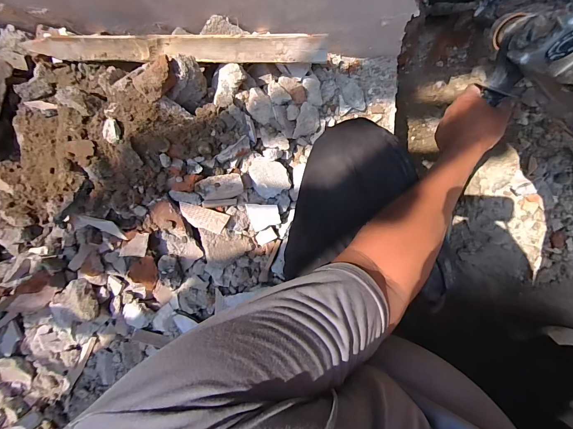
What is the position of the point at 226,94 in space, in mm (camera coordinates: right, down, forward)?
(-108, -215, 522)

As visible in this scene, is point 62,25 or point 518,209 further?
point 518,209

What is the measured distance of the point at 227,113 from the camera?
20.42 inches

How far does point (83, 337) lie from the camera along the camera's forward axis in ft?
1.96

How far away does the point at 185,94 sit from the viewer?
0.51m

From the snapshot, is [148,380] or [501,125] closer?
[148,380]

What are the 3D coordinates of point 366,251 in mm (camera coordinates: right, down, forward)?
(92, 42, 348)

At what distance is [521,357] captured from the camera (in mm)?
618

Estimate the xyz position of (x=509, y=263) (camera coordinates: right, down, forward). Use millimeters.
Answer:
(469, 102, 636)

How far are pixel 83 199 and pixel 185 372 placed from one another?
47.1 cm

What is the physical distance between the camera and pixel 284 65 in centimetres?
54.5

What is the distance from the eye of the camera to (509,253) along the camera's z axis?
2.080 feet

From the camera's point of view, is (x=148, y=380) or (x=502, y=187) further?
(x=502, y=187)

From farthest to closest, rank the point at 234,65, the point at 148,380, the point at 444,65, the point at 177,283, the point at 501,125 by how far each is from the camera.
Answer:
the point at 444,65, the point at 177,283, the point at 234,65, the point at 501,125, the point at 148,380

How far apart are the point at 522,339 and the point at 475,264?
0.17m

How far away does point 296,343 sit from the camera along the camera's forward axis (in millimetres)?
217

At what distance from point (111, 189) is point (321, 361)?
465 millimetres

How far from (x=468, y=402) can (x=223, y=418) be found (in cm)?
27.2

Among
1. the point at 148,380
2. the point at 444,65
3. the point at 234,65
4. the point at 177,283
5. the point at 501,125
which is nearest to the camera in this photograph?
the point at 148,380

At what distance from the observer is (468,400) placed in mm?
305

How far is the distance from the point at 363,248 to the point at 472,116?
0.28 m

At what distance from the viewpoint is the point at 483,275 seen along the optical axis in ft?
2.15

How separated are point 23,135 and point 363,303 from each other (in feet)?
2.01
